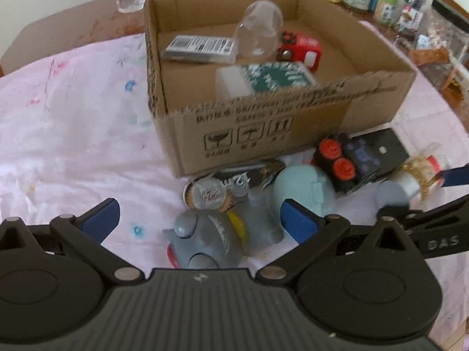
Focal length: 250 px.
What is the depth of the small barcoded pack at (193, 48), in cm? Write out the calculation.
True size ≈ 8.3 cm
Endpoints: (165, 47), (236, 51)
Apparent size = √((236 − 165)² + (51 − 47)²) = 71 px
Depth = focal length × true size / apparent size = 250 × 8.3 / 71 = 29.2 cm
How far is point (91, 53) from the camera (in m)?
0.334
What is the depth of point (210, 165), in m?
0.196
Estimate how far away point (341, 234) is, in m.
0.076
